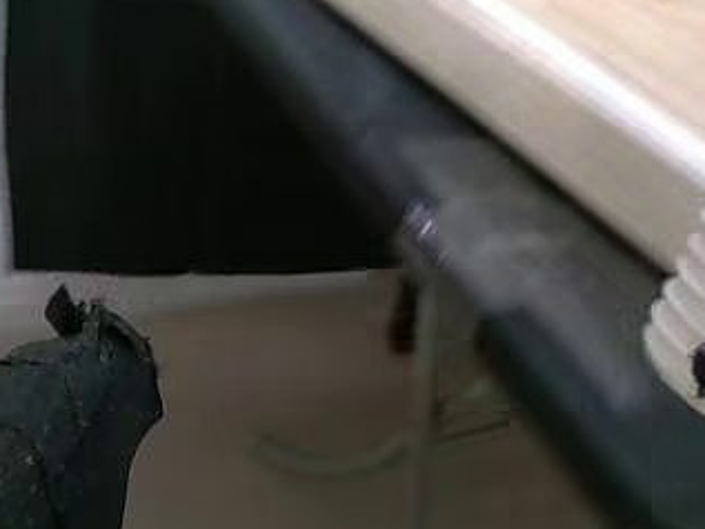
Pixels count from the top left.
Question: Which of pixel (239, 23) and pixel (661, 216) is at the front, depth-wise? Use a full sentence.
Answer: In this photo, of pixel (239, 23) and pixel (661, 216), the one closer to the camera is pixel (661, 216).

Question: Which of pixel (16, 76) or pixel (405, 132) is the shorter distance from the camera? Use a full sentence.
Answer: The nearer to the camera, of pixel (16, 76) and pixel (405, 132), is pixel (405, 132).

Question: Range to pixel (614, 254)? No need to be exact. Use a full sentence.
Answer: In camera coordinates, pixel (614, 254) has a depth of 0.33 metres.

